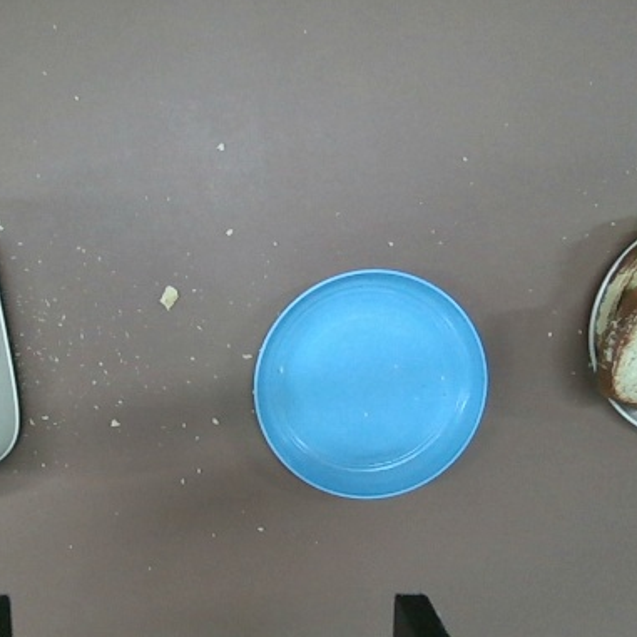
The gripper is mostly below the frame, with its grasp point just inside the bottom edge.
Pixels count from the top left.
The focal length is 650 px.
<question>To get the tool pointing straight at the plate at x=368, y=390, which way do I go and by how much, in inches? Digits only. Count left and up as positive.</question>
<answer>(-4.6, +0.1)</answer>
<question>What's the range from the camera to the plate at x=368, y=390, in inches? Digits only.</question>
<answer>22.3</answer>
